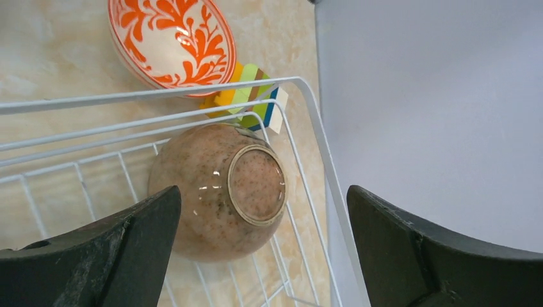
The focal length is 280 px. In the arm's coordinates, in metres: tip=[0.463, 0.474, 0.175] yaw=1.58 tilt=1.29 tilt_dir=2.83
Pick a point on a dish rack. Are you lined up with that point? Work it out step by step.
Dish rack: pixel (17, 174)
Where the gripper would land if lowered straight down: (190, 202)
Offset right in the image ≈ -0.088 m
Offset up in the image ≈ 0.017 m
Image right, in the arm's axes = (cos(yaw), sin(yaw)) = (cos(1.58), sin(1.58)) = (-0.009, 1.000)
Image up, in the arm's axes = (-sin(yaw), cos(yaw)) = (-1.000, -0.009)
Move = offset right × image right + offset up × image up = -0.088 × (-0.009, 1.000) + 0.017 × (-1.000, -0.009) = (-0.016, -0.088) m
New position = tip + move = (0.463, 0.474) + (-0.016, -0.088) = (0.447, 0.386) m
Length of the move = √((-0.016)² + (-0.088)²) = 0.089 m
Lined up (within 0.02 m)? 0.089 ≥ 0.02, so no
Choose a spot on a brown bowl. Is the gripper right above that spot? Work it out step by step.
Brown bowl: pixel (218, 161)
Where the gripper would land if lowered straight down: (190, 202)
Offset right in the image ≈ 0.013 m
Offset up in the image ≈ 0.031 m
Image right, in the arm's axes = (cos(yaw), sin(yaw)) = (cos(1.58), sin(1.58)) = (-0.009, 1.000)
Image up, in the arm's axes = (-sin(yaw), cos(yaw)) = (-1.000, -0.009)
Move = offset right × image right + offset up × image up = 0.013 × (-0.009, 1.000) + 0.031 × (-1.000, -0.009) = (-0.031, 0.013) m
New position = tip + move = (0.463, 0.474) + (-0.031, 0.013) = (0.432, 0.487) m
Length of the move = √((-0.031)² + 0.013²) = 0.034 m
Lined up (within 0.02 m)? 0.034 ≥ 0.02, so no
